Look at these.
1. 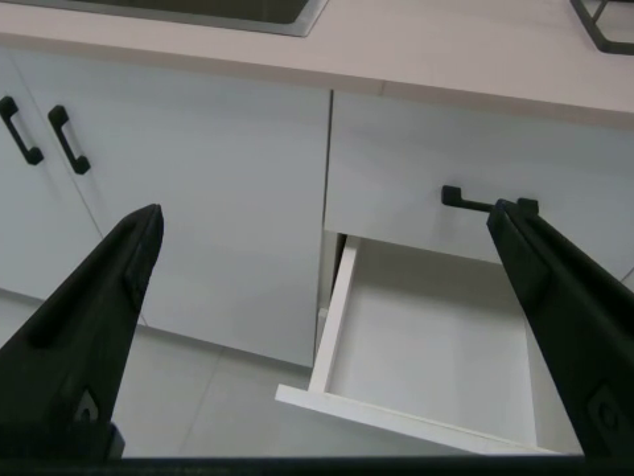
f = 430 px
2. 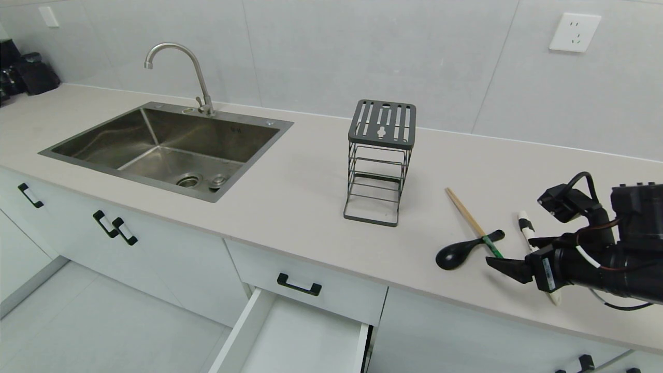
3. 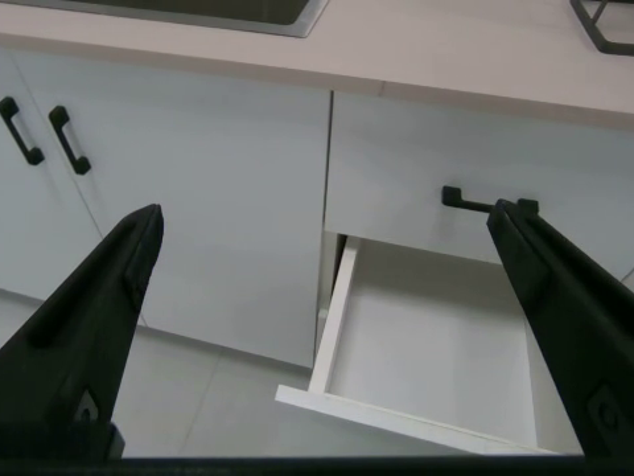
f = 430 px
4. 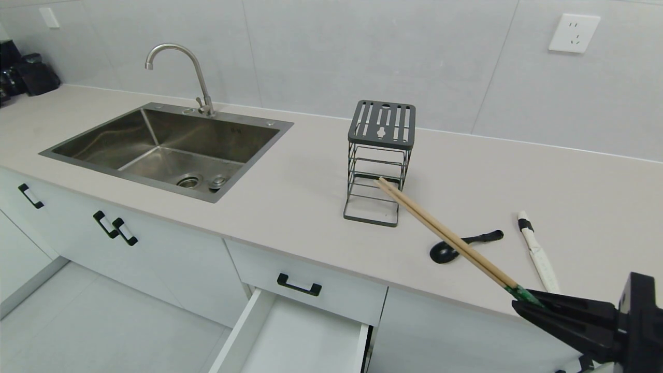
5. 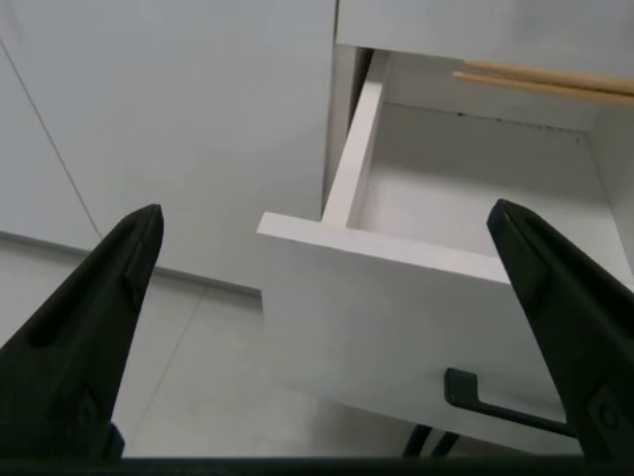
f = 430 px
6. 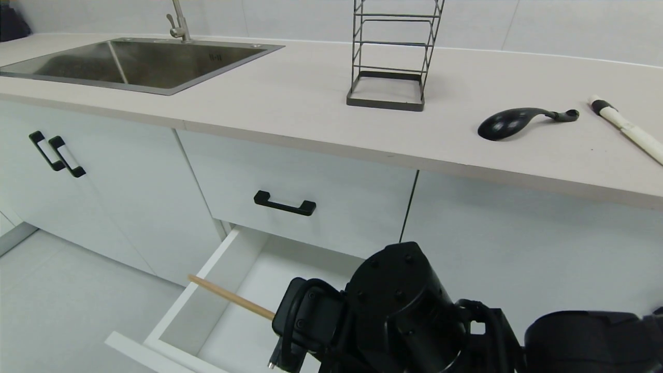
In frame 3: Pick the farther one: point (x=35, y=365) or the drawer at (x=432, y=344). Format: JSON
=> {"estimate": "drawer at (x=432, y=344)"}
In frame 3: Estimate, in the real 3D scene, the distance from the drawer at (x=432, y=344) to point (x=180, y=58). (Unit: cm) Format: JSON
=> {"estimate_cm": 52.6}
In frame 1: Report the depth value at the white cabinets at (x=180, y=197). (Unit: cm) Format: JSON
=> {"estimate_cm": 58.6}
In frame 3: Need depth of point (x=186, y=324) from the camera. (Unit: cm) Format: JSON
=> {"estimate_cm": 87.7}
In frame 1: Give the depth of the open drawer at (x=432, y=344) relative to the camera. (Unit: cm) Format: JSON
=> {"estimate_cm": 66.6}
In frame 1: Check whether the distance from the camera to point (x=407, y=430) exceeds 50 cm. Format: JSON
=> {"estimate": false}
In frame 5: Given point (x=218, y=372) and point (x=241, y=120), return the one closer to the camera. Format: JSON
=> {"estimate": "point (x=241, y=120)"}
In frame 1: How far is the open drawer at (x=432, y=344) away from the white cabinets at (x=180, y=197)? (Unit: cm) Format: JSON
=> {"estimate_cm": 43.6}
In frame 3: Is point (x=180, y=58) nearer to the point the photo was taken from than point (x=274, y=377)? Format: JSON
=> {"estimate": true}
